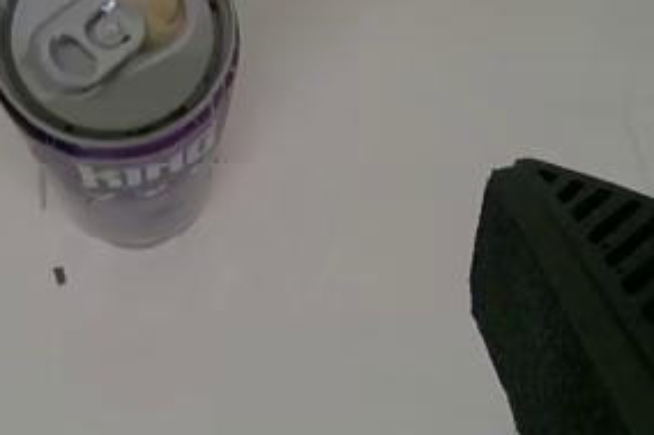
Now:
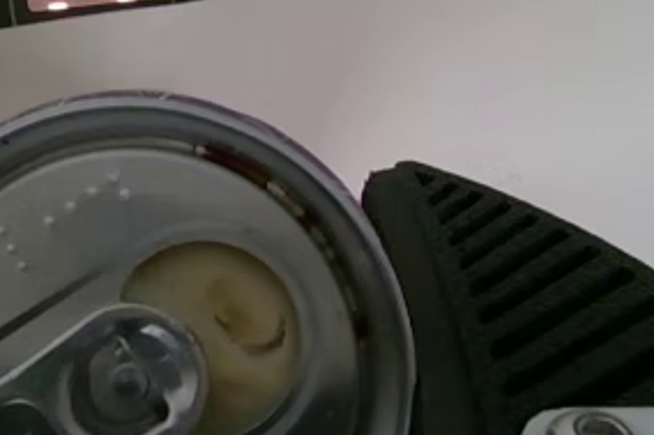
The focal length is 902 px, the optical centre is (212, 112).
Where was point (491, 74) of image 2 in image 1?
out of view
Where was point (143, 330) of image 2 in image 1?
moved
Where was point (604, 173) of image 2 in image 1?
out of view
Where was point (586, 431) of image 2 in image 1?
on the gripper
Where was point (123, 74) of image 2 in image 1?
out of view
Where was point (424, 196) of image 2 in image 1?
on the gripper
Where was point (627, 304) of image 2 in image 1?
on the gripper
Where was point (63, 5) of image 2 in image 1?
out of view
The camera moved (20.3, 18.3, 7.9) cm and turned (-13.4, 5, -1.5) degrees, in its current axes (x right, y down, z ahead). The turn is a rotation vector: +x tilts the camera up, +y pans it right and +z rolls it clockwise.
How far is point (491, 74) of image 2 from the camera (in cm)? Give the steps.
Same point in image 1: out of view, so can't triangulate
Depth ~ 29.4 cm
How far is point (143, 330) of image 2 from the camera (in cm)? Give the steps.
Same point in image 1: it moved, so can't triangulate
Depth ~ 8.8 cm
